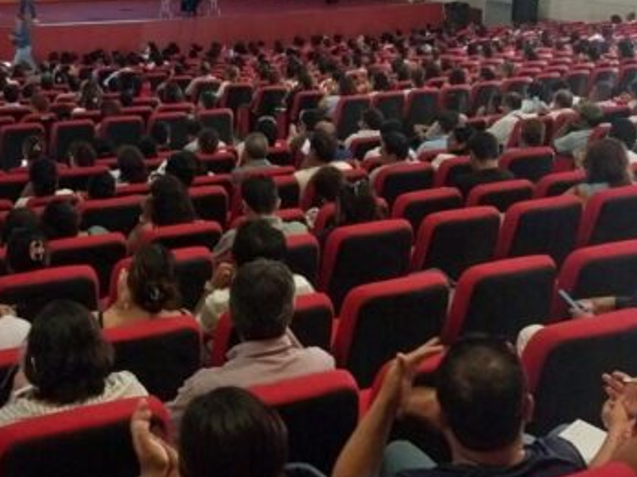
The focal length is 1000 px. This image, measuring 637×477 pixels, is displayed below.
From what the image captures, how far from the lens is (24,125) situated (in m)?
8.17

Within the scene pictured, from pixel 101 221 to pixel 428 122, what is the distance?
5.01 m

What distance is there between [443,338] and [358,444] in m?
1.35

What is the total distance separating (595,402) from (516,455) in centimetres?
111

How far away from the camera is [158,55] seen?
1396 cm

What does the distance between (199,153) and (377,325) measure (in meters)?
3.80

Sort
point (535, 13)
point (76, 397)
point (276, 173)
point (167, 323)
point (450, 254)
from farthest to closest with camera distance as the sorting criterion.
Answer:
point (535, 13)
point (276, 173)
point (450, 254)
point (167, 323)
point (76, 397)

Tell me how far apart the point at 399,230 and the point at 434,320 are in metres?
0.84

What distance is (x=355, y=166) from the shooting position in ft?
21.2

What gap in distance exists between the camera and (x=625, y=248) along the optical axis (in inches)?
150

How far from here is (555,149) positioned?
23.2ft

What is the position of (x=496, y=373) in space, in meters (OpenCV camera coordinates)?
(0.34, 0.26, 1.95)

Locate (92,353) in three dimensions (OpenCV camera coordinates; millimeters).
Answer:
(-562, 285, 2530)

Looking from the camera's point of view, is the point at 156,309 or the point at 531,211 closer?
the point at 156,309

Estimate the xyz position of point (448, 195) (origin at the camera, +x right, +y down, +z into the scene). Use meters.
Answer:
(0.67, -0.22, 5.14)

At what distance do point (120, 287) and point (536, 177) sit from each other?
348 centimetres

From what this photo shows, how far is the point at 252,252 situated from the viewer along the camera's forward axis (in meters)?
3.77

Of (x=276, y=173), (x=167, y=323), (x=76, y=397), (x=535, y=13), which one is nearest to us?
(x=76, y=397)

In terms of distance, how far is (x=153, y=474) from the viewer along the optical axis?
2042mm

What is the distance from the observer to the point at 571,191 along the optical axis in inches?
203

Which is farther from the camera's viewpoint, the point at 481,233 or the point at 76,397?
the point at 481,233

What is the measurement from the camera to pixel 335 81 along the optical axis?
1081 cm

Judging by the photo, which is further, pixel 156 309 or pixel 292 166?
pixel 292 166
